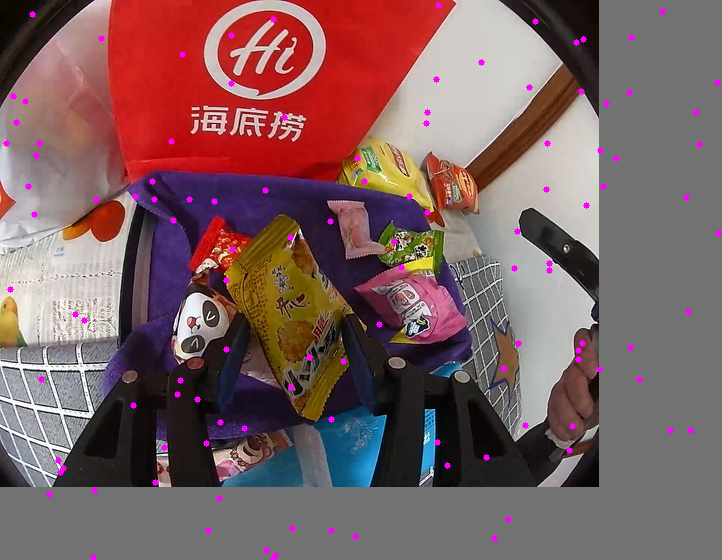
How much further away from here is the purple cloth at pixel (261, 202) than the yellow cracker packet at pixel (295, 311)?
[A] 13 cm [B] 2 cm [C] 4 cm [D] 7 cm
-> A
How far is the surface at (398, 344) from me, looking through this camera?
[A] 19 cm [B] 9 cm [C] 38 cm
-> A
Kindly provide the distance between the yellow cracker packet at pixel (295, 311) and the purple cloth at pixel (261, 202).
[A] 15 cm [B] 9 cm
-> A
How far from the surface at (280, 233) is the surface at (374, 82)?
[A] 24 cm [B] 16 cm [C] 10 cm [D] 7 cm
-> B
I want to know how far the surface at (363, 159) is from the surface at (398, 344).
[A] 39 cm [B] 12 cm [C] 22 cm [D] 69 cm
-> C
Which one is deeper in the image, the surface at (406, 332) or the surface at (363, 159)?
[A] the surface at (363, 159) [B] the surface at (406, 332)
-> A
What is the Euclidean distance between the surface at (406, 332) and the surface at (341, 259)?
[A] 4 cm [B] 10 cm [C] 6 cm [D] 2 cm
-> B
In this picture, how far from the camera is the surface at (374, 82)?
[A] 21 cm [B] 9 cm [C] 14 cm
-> C
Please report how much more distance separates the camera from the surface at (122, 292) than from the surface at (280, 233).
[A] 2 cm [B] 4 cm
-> B
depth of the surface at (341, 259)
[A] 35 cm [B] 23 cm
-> B
